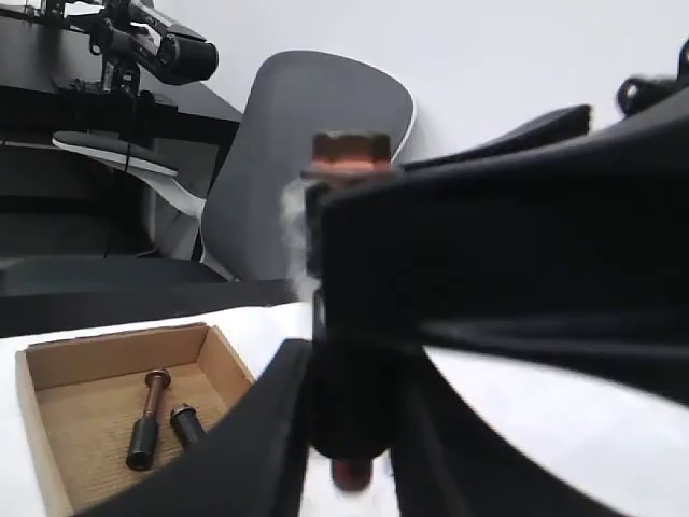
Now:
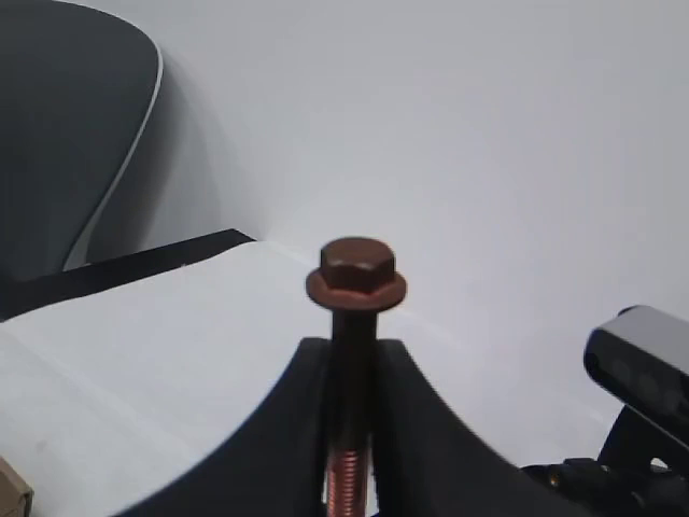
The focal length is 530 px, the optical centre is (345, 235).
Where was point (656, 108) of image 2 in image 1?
out of view
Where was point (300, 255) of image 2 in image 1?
hidden
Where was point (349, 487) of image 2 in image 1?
moved
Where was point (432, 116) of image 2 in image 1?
out of view
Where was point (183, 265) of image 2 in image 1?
hidden
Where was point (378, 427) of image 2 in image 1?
on the gripper
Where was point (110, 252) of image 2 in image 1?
hidden
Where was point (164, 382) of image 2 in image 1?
hidden
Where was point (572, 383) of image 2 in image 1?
out of view
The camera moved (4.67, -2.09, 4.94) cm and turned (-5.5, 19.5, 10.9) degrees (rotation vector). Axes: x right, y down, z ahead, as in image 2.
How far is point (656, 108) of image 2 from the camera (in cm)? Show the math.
In image 1: out of view, so can't triangulate
Depth ≈ 52.9 cm
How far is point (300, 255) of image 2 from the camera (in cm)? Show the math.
In image 1: hidden, so can't triangulate
Depth ≈ 79.8 cm
